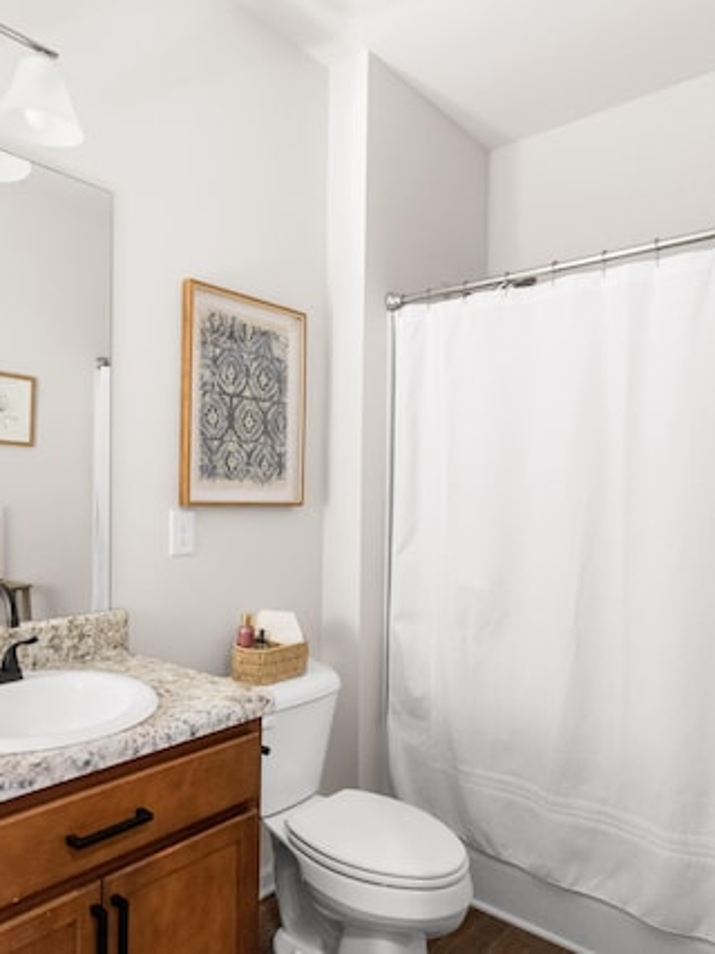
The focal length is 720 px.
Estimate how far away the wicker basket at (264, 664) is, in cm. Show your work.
Edges: (230, 667), (308, 662)
Physical size ≈ 20.5 cm
Apparent size = sqrt((308 - 230)^2 + (667 - 662)^2) = 78 px
Distance = focal length * physical size / apparent size = 720 * 20.5 / 78 = 189.2 cm
